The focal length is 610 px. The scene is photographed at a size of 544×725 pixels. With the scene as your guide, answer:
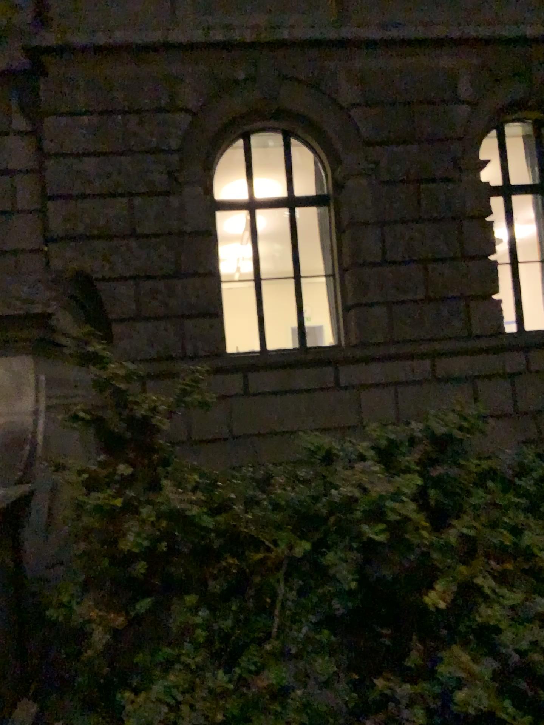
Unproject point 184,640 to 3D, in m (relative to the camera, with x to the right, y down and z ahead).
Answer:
(-0.27, 0.88, 1.86)

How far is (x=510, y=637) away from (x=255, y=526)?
87 cm

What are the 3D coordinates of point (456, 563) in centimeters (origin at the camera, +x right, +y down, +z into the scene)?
(44, 50, 144)

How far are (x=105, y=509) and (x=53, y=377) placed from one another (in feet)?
7.22

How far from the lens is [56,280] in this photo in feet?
11.4

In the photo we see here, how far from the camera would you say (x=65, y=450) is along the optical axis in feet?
12.8

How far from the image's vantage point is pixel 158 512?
176 centimetres

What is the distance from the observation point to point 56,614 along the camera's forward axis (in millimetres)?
2035

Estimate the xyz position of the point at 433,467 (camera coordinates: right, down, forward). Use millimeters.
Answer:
(439, 304, 1635)

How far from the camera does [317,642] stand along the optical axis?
1.69 metres

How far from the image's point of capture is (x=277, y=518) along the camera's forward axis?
1.92 meters

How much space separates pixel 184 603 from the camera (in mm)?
1846

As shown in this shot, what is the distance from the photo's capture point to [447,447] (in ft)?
5.08

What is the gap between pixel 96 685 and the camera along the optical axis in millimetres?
2424

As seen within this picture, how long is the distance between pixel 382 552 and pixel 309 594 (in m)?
0.63
